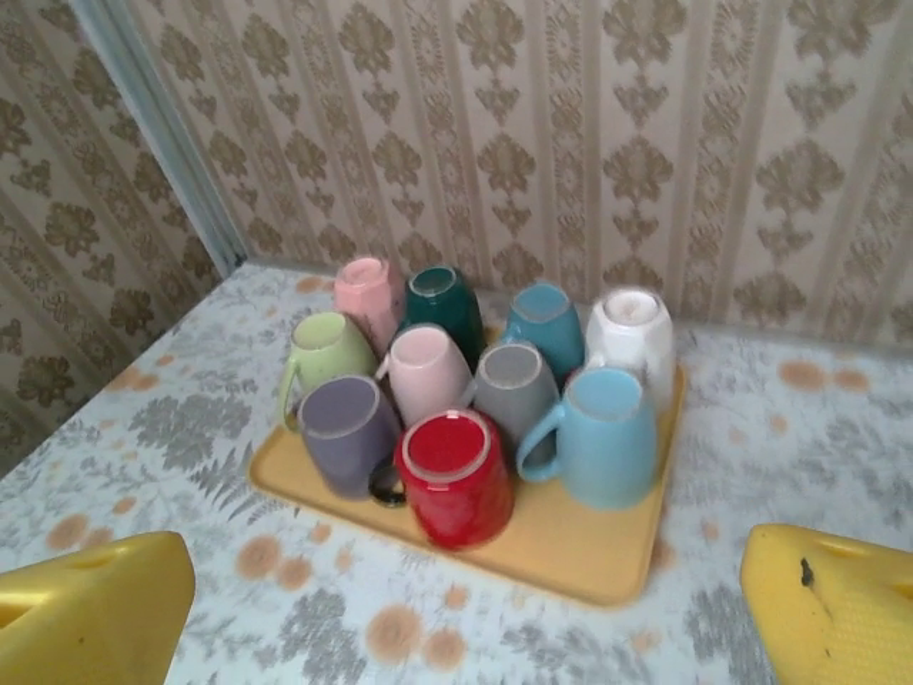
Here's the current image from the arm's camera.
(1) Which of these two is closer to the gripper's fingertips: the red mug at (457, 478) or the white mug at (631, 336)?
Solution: the red mug
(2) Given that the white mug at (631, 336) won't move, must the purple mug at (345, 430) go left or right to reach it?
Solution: right
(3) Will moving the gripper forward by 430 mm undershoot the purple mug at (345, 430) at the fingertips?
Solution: no
